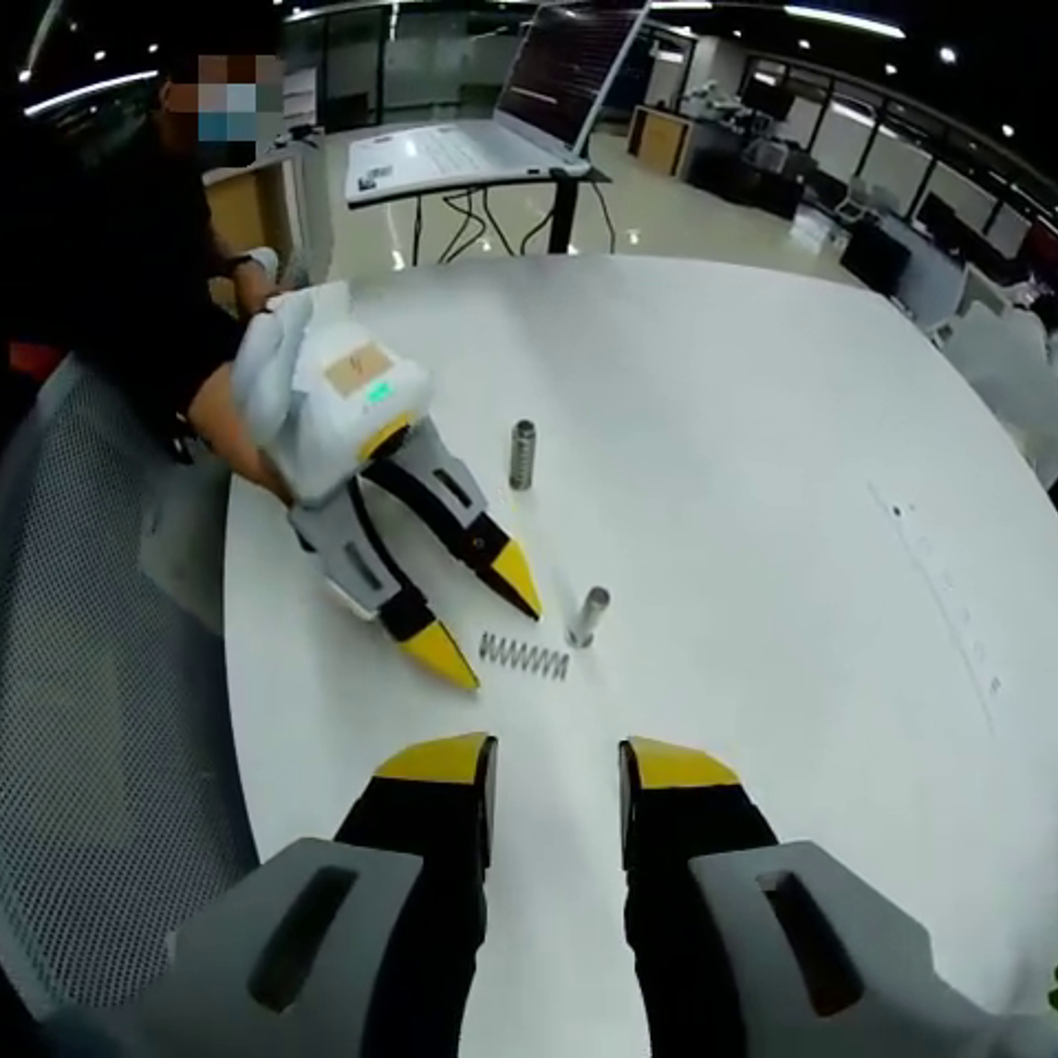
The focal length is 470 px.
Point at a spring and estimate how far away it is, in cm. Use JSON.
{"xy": [545, 662], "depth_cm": 26.8}
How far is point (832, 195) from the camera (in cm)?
346.7
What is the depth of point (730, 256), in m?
2.607
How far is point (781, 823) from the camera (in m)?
0.224
